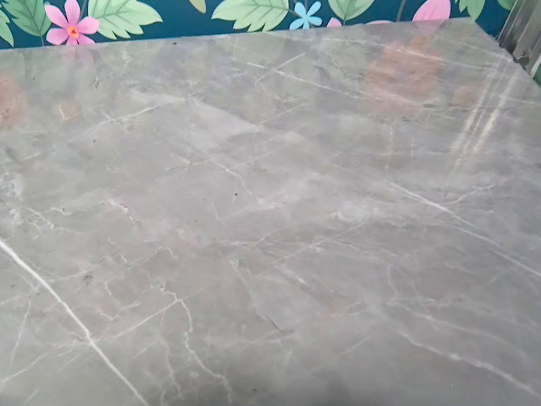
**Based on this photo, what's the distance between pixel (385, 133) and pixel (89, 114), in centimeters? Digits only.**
23.7

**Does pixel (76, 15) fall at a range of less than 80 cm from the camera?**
Yes.

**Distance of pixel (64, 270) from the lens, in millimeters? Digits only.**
201

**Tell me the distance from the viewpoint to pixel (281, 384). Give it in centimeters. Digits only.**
17.3

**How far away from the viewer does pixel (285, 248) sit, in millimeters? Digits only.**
228

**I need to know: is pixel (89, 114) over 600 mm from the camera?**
No.

